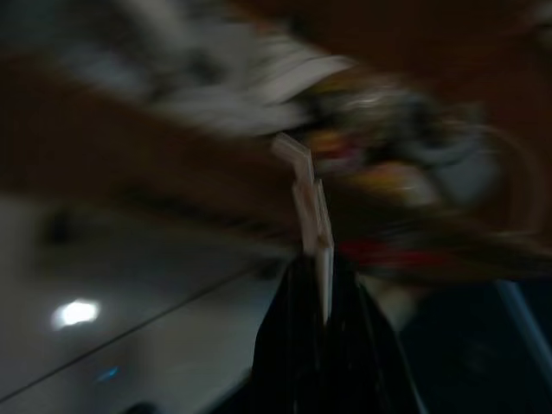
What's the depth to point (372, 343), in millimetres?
roughly 72mm
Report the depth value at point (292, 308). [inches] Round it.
roughly 3in
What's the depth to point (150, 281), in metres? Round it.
roughly 0.84m
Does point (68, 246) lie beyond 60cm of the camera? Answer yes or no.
yes
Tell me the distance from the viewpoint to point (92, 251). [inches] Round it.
roughly 34in
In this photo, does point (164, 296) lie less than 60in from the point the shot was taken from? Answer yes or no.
yes
